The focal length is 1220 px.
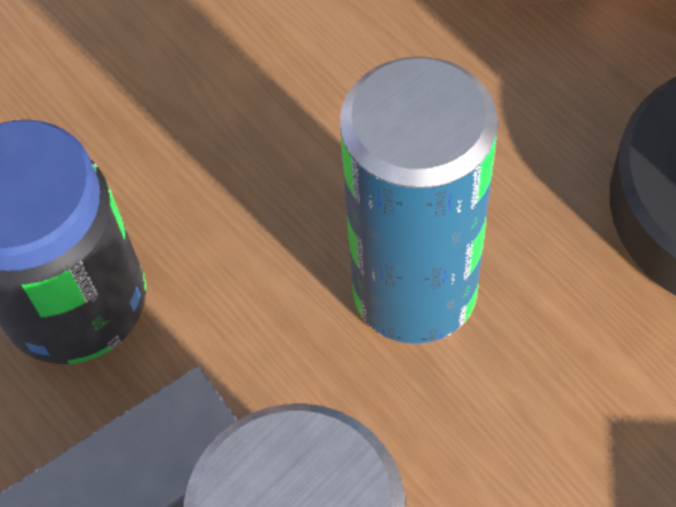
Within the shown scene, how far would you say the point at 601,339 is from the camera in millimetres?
509

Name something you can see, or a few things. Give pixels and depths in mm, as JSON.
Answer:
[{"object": "jar", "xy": [41, 239], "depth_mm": 431}, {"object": "box", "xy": [109, 494], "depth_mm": 455}]

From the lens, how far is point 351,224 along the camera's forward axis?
1.485 feet

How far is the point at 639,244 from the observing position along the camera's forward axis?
1.672 feet

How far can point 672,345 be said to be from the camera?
1.662 feet

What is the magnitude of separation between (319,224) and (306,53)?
0.315 ft

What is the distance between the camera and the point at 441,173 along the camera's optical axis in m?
0.397

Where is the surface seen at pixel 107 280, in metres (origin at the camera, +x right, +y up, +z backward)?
(-0.089, -0.011, -0.474)

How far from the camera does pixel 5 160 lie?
0.448 metres

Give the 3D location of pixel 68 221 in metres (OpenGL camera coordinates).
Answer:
(-0.096, 0.011, -0.435)

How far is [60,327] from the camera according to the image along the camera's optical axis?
47.9 centimetres

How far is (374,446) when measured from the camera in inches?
14.36
